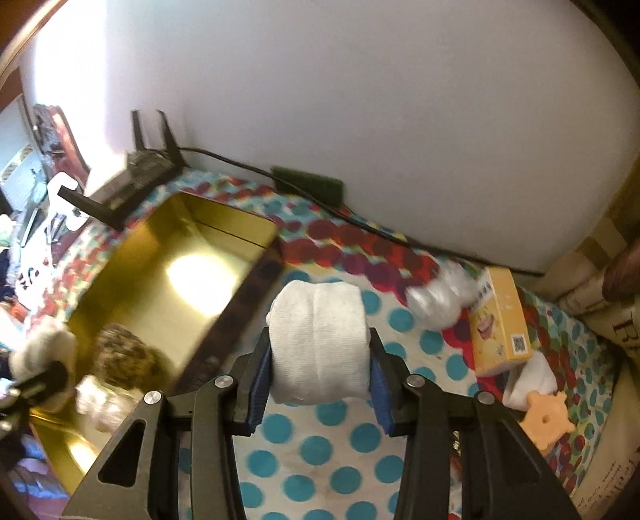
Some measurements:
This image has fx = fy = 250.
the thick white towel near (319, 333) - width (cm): 4.0
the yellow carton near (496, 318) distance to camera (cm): 15.7
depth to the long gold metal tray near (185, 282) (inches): 8.9
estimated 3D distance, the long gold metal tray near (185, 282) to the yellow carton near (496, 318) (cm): 28.8
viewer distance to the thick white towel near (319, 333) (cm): 10.0
